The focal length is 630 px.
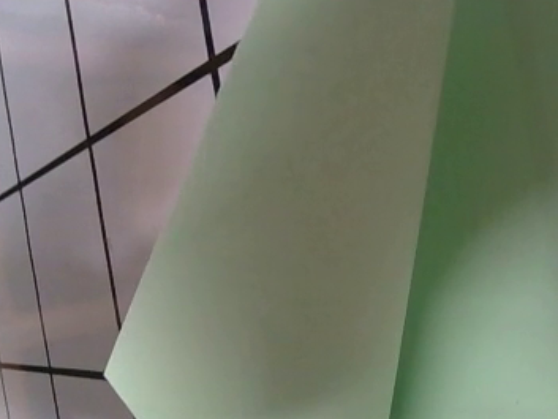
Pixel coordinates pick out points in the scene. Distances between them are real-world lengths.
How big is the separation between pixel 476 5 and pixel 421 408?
88 mm

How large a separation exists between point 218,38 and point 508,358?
12.3 cm

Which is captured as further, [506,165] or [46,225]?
[46,225]

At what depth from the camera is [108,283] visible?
270mm

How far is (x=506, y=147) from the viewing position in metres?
0.116

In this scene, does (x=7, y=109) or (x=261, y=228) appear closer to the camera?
(x=261, y=228)

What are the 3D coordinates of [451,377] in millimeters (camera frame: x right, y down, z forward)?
(38, 36, 132)

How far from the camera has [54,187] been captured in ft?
1.013

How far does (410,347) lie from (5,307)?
32.3 centimetres

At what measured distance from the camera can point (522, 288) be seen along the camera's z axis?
11.6 cm

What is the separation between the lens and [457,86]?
0.407ft

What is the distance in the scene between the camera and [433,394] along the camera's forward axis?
13.6 cm

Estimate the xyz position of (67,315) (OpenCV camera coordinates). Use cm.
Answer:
(-10.2, 5.2, 31.3)

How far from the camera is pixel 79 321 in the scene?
0.301m

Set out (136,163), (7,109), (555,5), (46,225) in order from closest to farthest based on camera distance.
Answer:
(555,5) < (136,163) < (46,225) < (7,109)

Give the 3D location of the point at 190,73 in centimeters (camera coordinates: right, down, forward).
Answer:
(-2.8, -4.3, 20.3)

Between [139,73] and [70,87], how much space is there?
0.213ft

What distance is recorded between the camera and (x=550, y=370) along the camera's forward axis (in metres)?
0.113

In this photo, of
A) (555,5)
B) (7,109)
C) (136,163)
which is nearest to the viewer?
(555,5)

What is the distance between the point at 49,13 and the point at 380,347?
0.773ft

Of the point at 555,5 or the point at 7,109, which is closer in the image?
the point at 555,5

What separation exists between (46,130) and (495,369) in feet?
0.822

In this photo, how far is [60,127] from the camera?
0.969 feet
